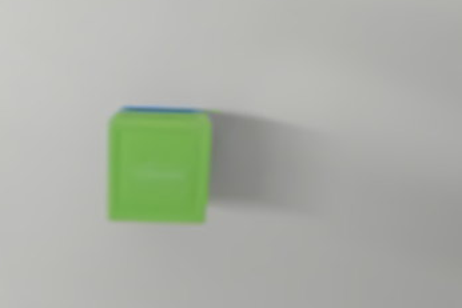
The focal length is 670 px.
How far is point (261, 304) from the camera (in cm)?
48.7
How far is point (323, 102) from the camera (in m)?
0.447
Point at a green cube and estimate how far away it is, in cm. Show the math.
Pixel: (160, 147)
Edge pixels: (110, 164), (209, 166)
Apparent size = sqrt((209 - 110)^2 + (166 - 164)^2) = 99 px
Physical size: about 5.2 cm
Depth = focal length * physical size / apparent size = 670 * 5.2 / 99 = 35.2 cm
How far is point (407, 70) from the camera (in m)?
0.441
